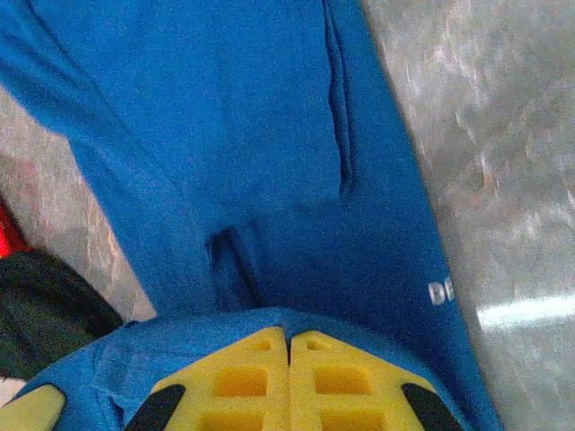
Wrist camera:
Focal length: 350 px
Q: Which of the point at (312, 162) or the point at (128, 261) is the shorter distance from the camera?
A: point at (312, 162)
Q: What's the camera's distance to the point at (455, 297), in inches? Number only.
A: 6.2
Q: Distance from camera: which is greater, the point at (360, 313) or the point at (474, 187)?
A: point at (360, 313)
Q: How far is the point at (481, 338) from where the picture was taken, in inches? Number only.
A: 6.4
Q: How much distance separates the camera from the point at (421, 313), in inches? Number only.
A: 6.5
